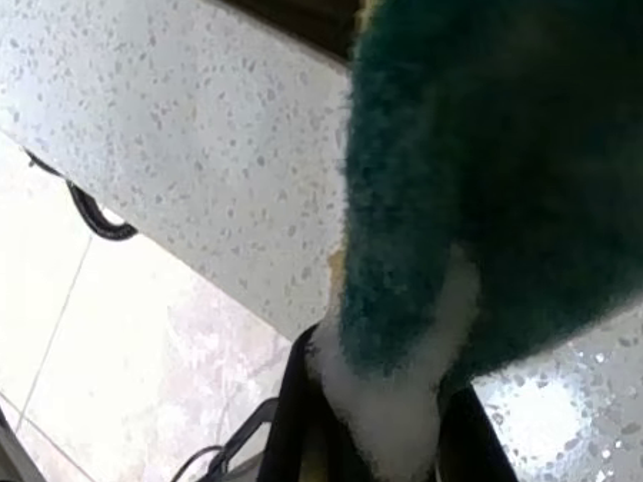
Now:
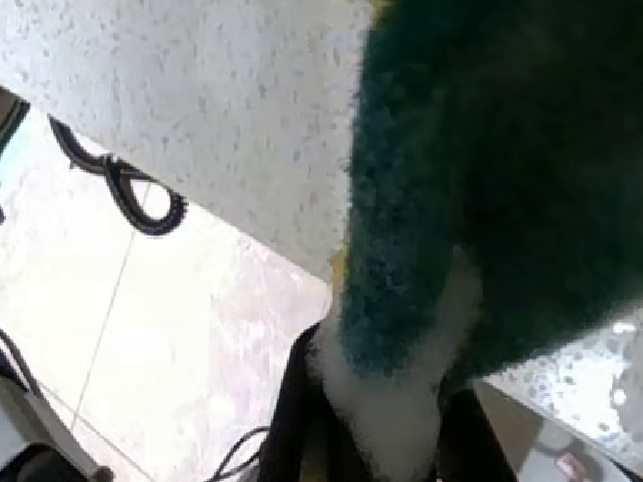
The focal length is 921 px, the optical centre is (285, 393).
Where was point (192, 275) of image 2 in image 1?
[148, 282]
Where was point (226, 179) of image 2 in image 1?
[218, 244]
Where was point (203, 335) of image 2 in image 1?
[157, 344]
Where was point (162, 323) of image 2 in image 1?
[115, 329]
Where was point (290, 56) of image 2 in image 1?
[291, 132]
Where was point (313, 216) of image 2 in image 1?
[304, 290]
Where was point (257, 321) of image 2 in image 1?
[213, 333]
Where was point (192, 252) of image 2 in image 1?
[150, 260]
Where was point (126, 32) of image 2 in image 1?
[123, 86]
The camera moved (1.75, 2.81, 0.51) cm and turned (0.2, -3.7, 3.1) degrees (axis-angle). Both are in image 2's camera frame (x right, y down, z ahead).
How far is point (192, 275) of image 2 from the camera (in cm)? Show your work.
In image 1: (148, 282)
Lens distortion: small
With the camera's turn undone = (148, 282) rotated by (-0.2, 3.7, -3.1) degrees = (203, 292)
Disparity in y = 292 − 275 = 17 px
Pixels from centre = 292 − 393 = -101 px
Depth = (focal length × move down − pixels from centre × move ahead) / disparity = (921 × 2.81 − (-101) × 0.51) / 17 = (2588.01 − (-51.51)) / 17 = 2639.52 / 17 = 155.3 cm
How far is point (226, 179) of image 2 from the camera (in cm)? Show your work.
In image 1: (218, 244)
Lens distortion: small
With the camera's turn undone = (218, 244) rotated by (-0.2, 3.7, -3.1) degrees = (270, 250)
Disparity in y = 250 − 179 = 71 px
Pixels from centre = 250 − 393 = -143 px
Depth = (focal length × move down − pixels from centre × move ahead) / disparity = (921 × 2.81 − (-143) × 0.51) / 71 = (2588.01 − (-72.93)) / 71 = 2660.94 / 71 = 37.5 cm
